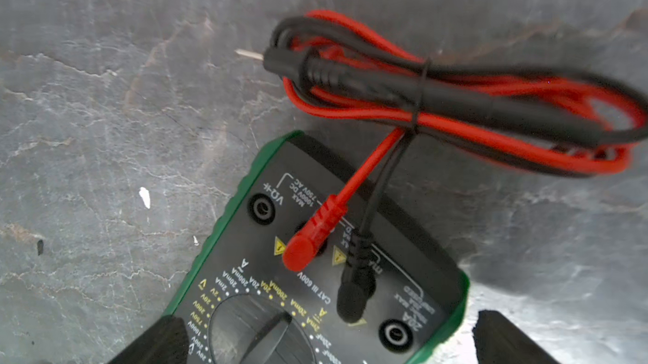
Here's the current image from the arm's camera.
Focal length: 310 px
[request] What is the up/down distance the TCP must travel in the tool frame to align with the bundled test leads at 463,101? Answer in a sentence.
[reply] From the hand camera's perspective, the bundled test leads at 463,101 is offset from the gripper centerline by 6.6cm up.
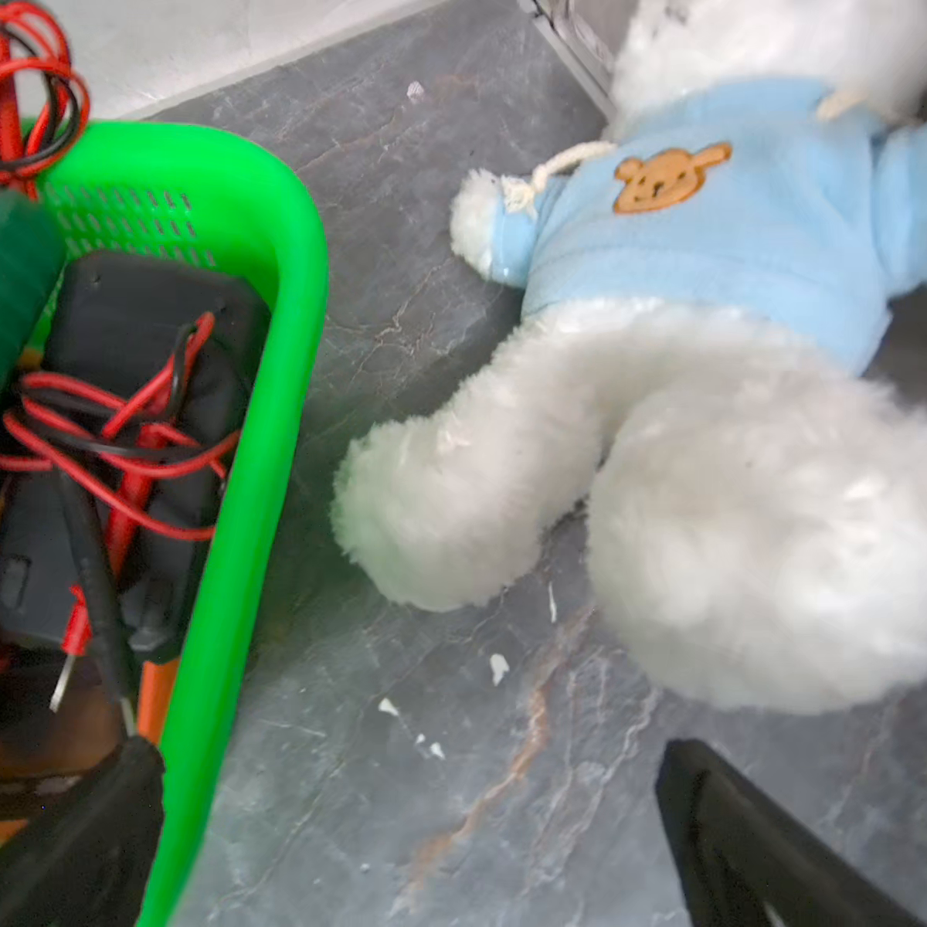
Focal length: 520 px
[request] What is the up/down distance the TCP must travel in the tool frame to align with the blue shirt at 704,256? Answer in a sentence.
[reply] From the hand camera's perspective, the blue shirt at 704,256 is offset from the gripper centerline by 6.9cm up.
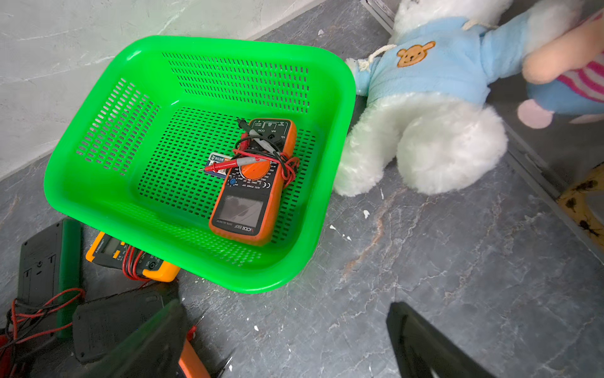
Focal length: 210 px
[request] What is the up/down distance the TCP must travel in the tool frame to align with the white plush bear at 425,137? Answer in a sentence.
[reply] From the hand camera's perspective, the white plush bear at 425,137 is offset from the gripper centerline by 4.8cm up.
